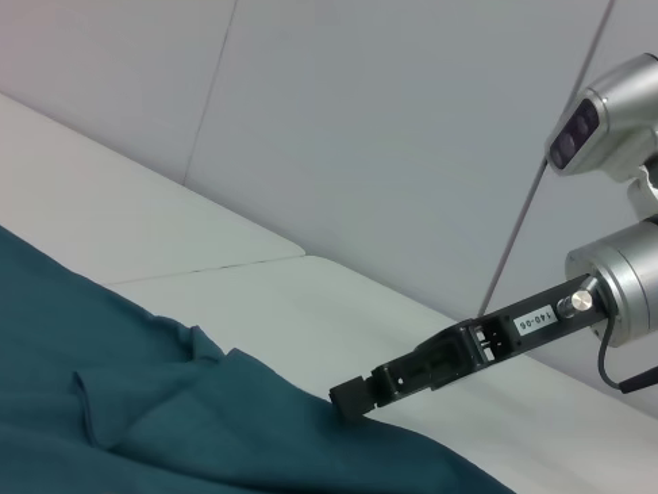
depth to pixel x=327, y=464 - 414 millimeters
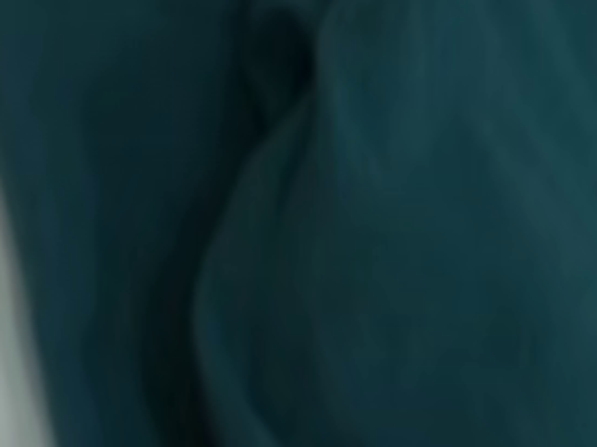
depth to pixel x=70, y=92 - 255 millimeters
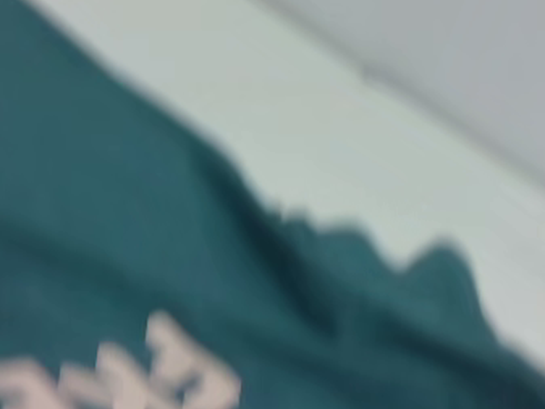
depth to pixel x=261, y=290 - 456 millimeters
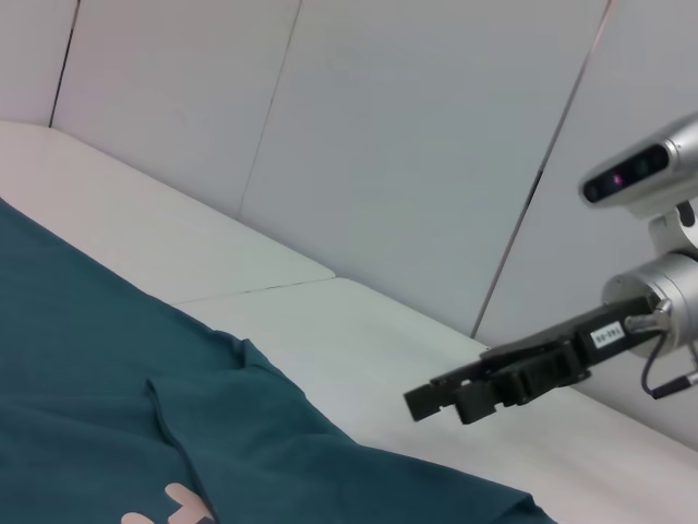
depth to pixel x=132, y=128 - 1030 millimeters
